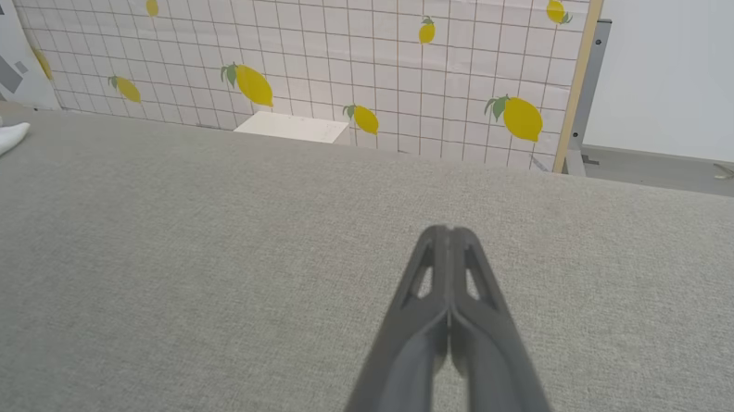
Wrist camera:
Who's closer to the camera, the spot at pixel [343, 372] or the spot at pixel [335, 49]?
The spot at pixel [343, 372].
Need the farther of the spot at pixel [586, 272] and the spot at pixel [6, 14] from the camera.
The spot at pixel [6, 14].
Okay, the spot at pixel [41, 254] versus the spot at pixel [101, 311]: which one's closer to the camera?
The spot at pixel [101, 311].
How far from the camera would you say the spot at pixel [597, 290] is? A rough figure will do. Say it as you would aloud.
Twenty-nine centimetres.
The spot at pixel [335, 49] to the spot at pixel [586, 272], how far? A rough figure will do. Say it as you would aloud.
Seventy-six centimetres.
